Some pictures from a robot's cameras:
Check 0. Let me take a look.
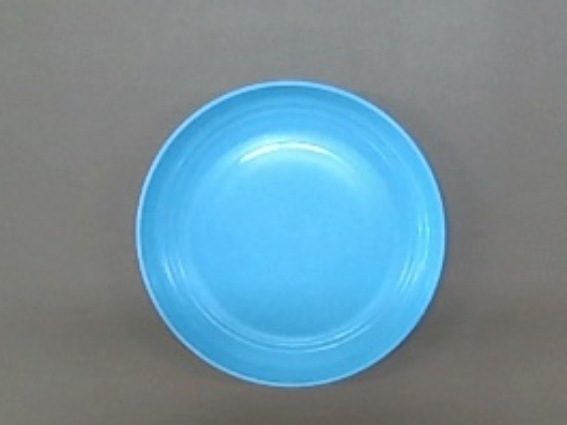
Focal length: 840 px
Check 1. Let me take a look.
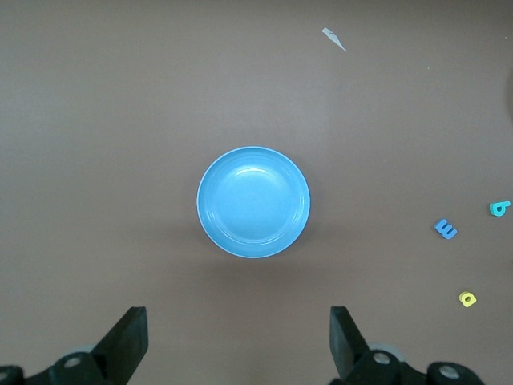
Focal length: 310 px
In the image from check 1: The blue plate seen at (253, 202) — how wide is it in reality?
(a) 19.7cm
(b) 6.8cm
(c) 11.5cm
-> (a)
